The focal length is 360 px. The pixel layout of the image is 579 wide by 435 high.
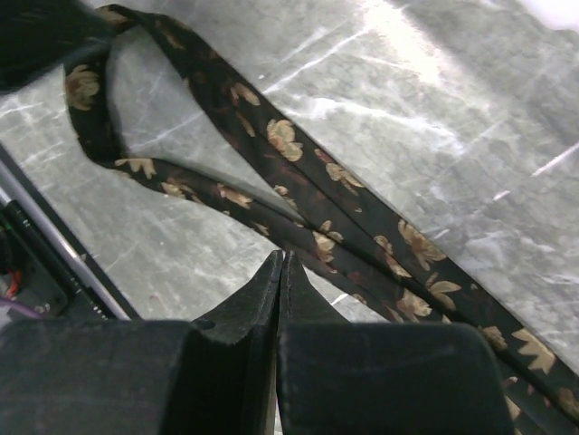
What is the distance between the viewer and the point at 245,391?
58 mm

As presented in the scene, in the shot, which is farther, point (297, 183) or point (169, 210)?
point (169, 210)

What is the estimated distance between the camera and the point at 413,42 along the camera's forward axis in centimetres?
20.5

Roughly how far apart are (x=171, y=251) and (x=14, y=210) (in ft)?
0.633

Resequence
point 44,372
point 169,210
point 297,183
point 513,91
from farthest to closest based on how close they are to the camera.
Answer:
point 169,210, point 297,183, point 513,91, point 44,372

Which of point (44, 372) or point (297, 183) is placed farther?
point (297, 183)

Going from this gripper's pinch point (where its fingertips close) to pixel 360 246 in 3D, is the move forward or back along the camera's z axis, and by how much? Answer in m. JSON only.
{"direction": "forward", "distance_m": 0.094}

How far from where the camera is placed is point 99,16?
0.186 m

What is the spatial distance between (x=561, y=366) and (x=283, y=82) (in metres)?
0.253

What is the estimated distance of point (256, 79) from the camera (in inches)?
9.53

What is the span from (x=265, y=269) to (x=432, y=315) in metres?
0.154

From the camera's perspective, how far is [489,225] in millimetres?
217

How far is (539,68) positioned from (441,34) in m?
0.055

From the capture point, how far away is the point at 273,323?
0.263ft

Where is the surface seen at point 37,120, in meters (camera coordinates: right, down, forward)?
(-0.236, -0.086, 0.321)

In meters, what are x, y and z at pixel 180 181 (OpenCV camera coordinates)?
(-0.087, -0.026, 0.268)

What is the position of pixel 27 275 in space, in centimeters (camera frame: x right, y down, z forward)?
(-28.2, 6.2, 36.9)

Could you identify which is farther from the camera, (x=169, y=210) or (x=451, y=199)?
(x=169, y=210)

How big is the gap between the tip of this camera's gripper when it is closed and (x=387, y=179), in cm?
11.2

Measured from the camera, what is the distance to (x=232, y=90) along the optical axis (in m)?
0.242

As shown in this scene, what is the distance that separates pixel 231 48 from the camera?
242 mm

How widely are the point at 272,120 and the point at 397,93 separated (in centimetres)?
8.3

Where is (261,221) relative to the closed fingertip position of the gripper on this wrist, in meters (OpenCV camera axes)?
(-0.020, -0.014, 0.106)

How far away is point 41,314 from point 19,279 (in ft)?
0.145

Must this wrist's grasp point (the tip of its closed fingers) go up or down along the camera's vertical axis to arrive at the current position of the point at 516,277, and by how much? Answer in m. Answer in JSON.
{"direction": "down", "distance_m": 0.020}

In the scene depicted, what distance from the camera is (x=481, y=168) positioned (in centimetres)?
21.0

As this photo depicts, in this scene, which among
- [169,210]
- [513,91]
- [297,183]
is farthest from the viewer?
[169,210]
